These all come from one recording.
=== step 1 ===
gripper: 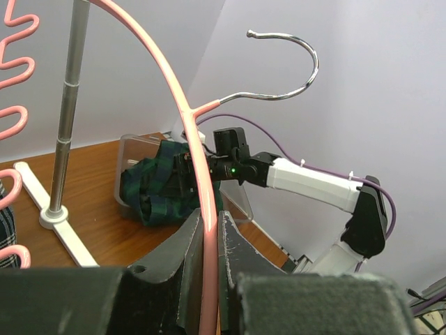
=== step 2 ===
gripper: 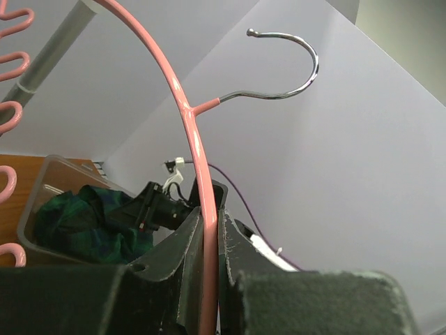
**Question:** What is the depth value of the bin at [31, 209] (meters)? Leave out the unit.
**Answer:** 0.572

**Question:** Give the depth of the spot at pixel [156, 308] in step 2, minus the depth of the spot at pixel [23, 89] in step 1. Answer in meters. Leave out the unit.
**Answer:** -0.581

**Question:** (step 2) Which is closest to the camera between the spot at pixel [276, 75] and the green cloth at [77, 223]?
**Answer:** green cloth at [77, 223]

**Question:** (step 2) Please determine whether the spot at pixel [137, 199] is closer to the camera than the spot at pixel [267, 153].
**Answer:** Yes

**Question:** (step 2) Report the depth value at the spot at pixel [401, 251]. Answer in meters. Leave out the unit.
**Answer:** 0.696

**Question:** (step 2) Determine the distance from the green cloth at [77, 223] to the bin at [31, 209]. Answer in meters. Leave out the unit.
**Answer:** 0.095

